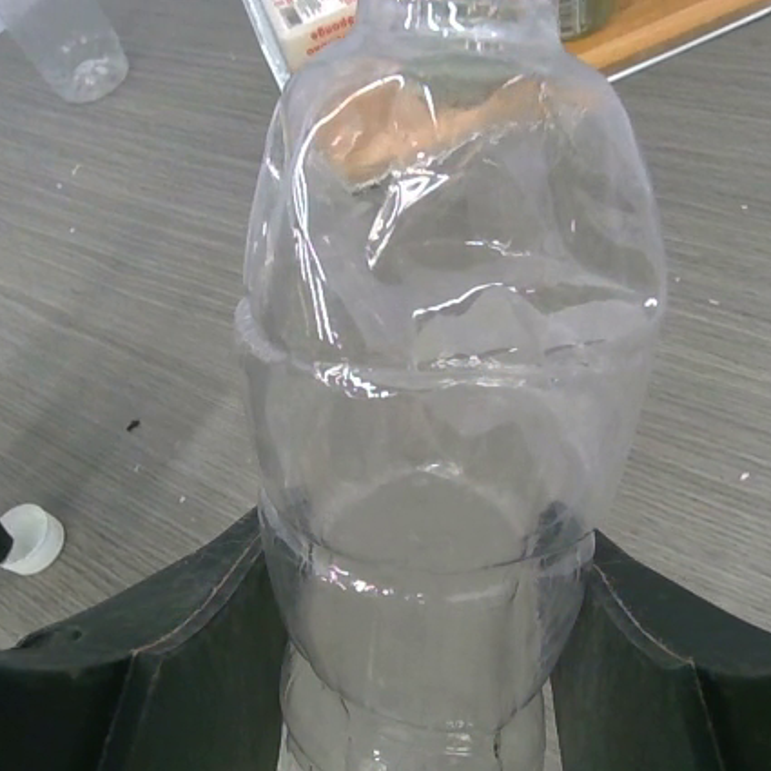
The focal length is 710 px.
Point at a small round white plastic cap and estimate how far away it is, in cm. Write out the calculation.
Location: (39, 534)
Edge pixels: (32, 505), (32, 574)
Size in pixels = 574 - 505 = 69 px
True size ~ 3.2 cm
Depth = focal length * true size / size in pixels = 710 * 3.2 / 69 = 32.9 cm
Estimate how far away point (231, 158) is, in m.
0.470
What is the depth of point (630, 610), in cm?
8.7
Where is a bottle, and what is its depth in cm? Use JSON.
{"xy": [450, 312], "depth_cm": 10.3}
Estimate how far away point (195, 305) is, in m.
0.405
